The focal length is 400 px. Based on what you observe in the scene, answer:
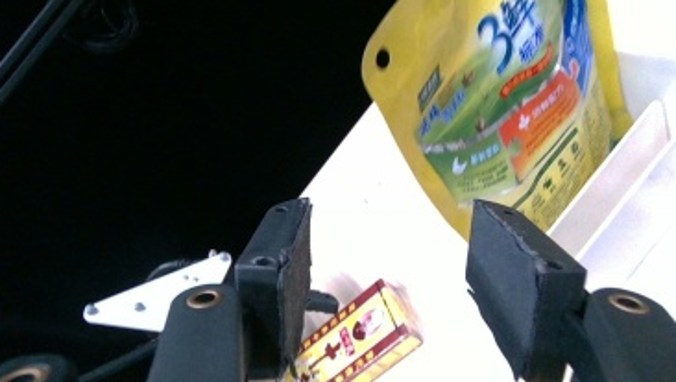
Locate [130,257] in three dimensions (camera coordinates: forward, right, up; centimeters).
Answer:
(105.9, -54.2, -17.4)

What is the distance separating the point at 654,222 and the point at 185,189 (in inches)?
38.97

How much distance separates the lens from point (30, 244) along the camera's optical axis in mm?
960

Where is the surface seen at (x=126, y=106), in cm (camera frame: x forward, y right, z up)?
(90.1, -46.6, 18.7)

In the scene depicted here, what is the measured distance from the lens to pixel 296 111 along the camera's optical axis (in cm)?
105.8

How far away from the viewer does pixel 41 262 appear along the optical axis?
991 millimetres

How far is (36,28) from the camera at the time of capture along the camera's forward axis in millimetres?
755

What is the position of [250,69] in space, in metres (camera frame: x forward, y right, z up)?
(0.971, -0.209, 0.291)

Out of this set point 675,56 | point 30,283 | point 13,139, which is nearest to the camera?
point 675,56

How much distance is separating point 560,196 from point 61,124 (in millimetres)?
974

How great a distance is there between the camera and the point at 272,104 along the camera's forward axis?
1026 millimetres

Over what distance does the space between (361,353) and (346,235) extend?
0.485 feet

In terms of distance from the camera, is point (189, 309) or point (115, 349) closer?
point (189, 309)

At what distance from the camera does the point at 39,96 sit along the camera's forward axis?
0.827m

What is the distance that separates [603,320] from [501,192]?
12.8cm

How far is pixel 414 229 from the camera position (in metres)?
0.370

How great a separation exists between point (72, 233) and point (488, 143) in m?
1.077

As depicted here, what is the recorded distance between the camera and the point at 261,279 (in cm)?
7.1

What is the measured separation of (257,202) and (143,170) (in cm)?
29.7

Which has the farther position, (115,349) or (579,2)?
(115,349)

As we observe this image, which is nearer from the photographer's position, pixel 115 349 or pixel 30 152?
pixel 30 152

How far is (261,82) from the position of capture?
99.3cm

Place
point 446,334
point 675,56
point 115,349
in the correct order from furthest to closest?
point 115,349
point 446,334
point 675,56
